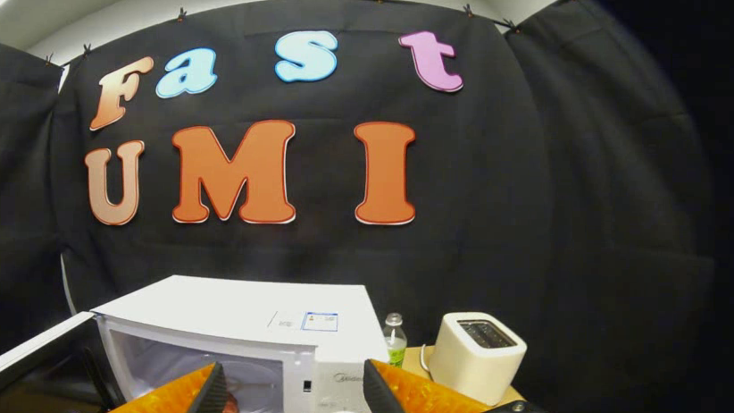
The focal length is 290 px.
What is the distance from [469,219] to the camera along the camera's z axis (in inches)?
30.33

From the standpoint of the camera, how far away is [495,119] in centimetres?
80.2

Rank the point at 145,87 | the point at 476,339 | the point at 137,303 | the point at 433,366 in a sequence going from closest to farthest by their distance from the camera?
the point at 137,303, the point at 476,339, the point at 433,366, the point at 145,87

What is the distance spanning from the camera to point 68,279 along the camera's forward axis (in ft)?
2.063

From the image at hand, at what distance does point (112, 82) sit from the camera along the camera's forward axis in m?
0.656

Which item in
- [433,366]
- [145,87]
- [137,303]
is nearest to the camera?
[137,303]

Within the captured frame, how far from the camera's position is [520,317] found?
77.6 cm

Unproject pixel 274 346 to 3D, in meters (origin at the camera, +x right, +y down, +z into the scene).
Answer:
(-0.093, 0.173, 0.265)

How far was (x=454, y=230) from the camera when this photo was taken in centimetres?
76.4

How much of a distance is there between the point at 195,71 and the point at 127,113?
291 mm

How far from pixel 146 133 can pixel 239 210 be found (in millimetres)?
443

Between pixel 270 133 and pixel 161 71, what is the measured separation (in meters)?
0.517

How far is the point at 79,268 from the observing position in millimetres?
645

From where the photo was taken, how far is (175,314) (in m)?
0.302

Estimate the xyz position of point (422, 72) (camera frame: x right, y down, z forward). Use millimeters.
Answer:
(195, -454, 776)

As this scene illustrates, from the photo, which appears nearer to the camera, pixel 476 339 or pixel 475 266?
pixel 476 339

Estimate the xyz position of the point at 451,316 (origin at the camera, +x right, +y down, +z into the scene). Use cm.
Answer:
(19.5, 25.6, 56.0)

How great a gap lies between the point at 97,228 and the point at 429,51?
1.298 m

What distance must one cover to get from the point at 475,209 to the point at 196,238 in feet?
2.588

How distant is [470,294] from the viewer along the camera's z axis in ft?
2.496

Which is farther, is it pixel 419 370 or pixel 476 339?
pixel 419 370

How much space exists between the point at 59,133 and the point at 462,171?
1494 mm
